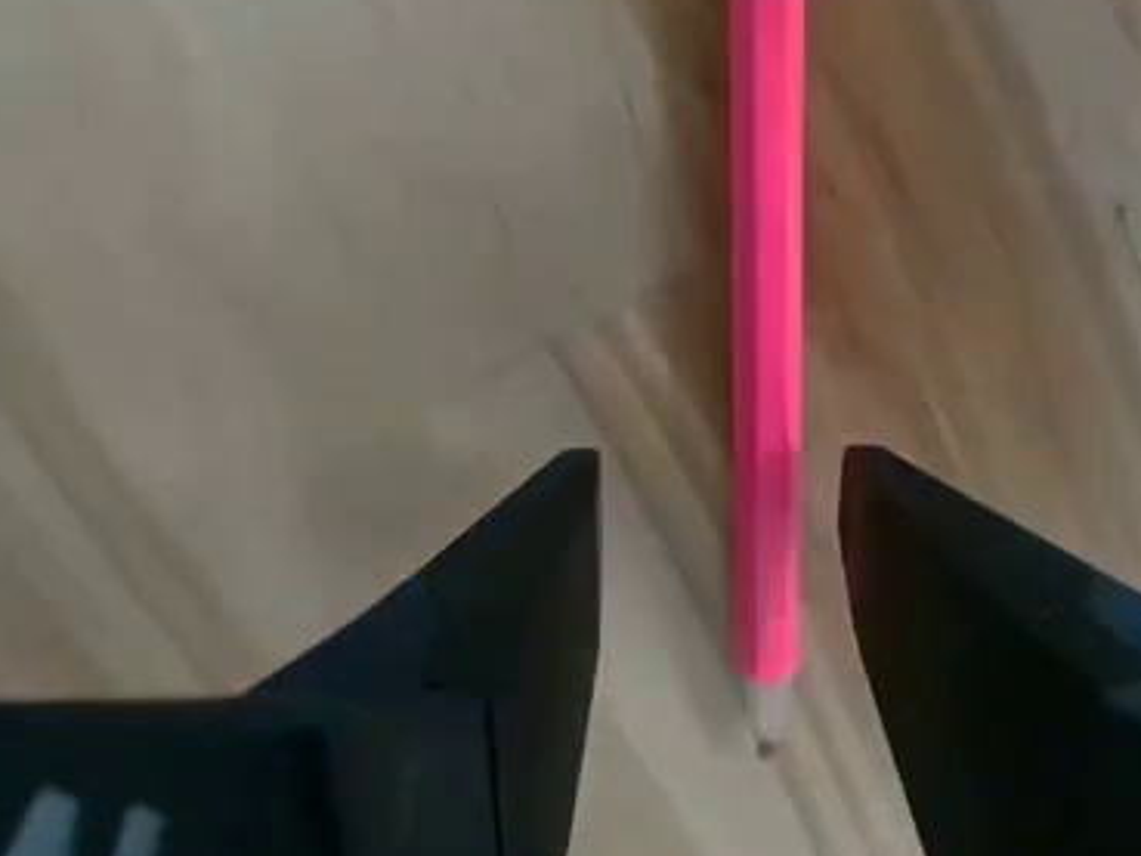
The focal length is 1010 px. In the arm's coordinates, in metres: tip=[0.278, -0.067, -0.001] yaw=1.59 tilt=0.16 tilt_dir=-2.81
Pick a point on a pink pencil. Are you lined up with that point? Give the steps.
Pink pencil: pixel (771, 224)
Going straight down, the gripper lands at: (733, 465)
Error right in the picture: about 0.004 m
Error up in the picture: about 0.028 m
Picture right, in the arm's axes = (cos(yaw), sin(yaw)) = (cos(1.59), sin(1.59)) = (-0.019, 1.000)
Picture up, in the arm's axes = (-sin(yaw), cos(yaw)) = (-1.000, -0.019)
Move = error right * picture right + error up * picture up = 0.004 * (-0.019, 1.000) + 0.028 * (-1.000, -0.019) = (-0.028, 0.003) m
Target = tip + move = (0.278, -0.067) + (-0.028, 0.003) = (0.250, -0.064) m
Length of the move = sqrt((-0.028)^2 + 0.003^2) = 0.028 m
Lined up (within 0.02 m)? 0.028 >= 0.02, so no
